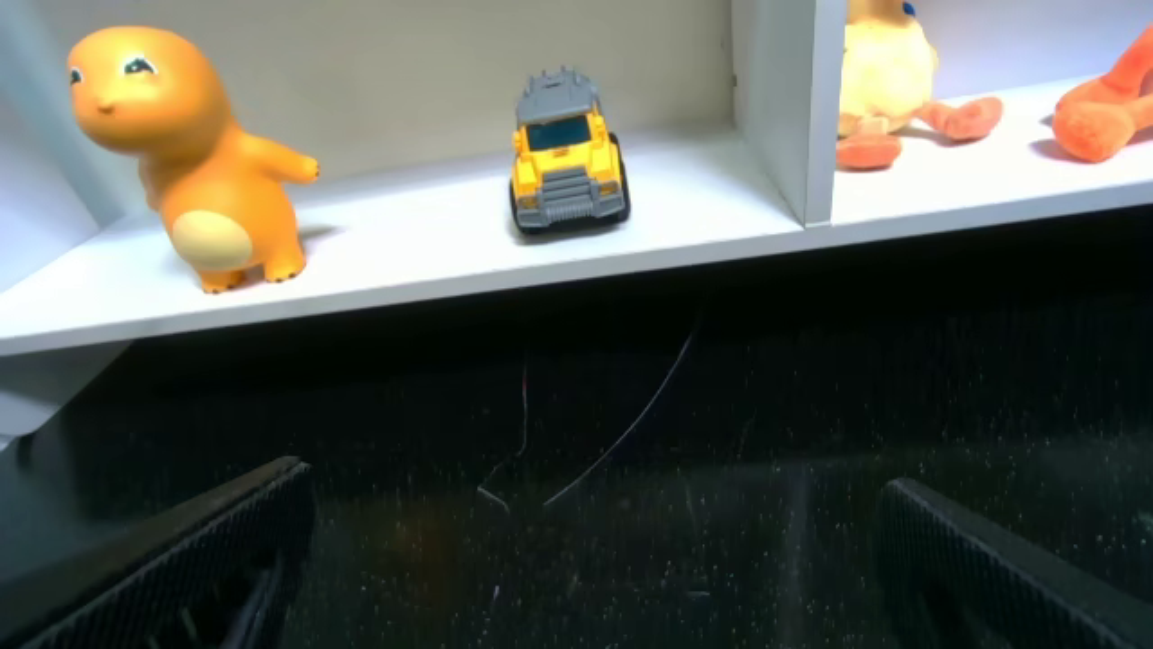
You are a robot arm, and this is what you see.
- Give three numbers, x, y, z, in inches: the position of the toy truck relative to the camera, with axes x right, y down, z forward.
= (0.1, -3.6, 12.2)
